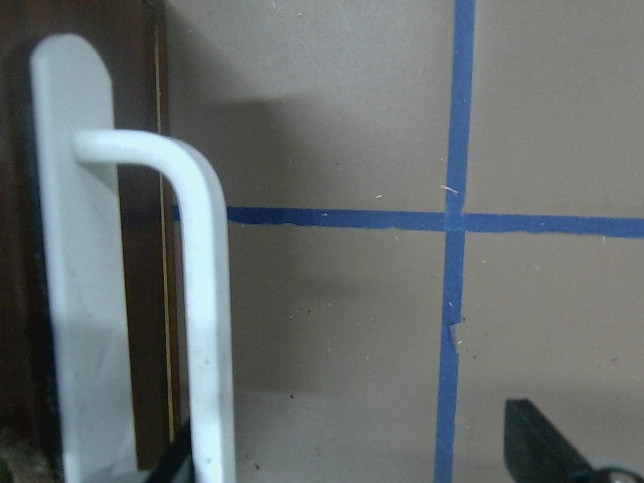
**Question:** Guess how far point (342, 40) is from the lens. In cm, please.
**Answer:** Roughly 24.3 cm.

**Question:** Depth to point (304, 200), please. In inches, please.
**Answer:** I'd estimate 10.1 in.

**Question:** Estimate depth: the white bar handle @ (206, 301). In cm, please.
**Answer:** Close to 13.0 cm.

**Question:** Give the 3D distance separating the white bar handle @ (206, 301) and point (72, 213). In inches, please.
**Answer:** My estimate is 1.8 in.

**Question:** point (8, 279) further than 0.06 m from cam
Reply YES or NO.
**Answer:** YES

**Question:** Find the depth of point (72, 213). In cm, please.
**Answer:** Approximately 13.3 cm.

